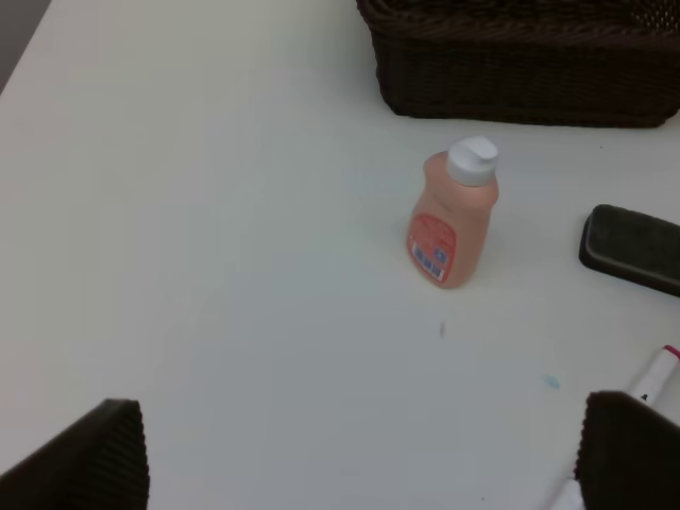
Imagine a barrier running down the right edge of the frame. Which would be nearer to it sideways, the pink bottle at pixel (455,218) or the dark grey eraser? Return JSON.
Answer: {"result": "the dark grey eraser"}
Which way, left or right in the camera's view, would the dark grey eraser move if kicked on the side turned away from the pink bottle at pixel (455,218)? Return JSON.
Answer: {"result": "left"}
